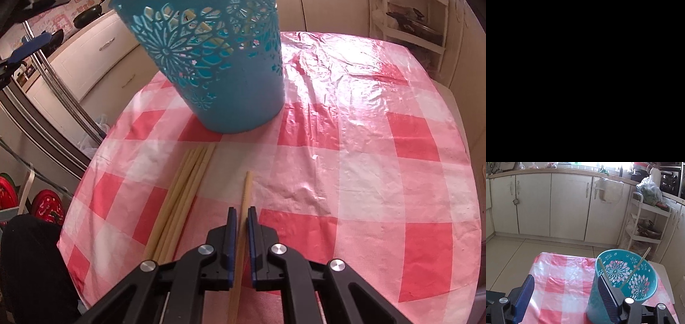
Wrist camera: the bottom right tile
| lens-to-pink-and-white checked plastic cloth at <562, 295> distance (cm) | 31.0 |
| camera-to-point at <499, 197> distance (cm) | 96.0 |
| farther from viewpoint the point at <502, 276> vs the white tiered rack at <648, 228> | white tiered rack at <648, 228> |
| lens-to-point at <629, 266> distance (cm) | 27.1 |
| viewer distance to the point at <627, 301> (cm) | 7.4 |
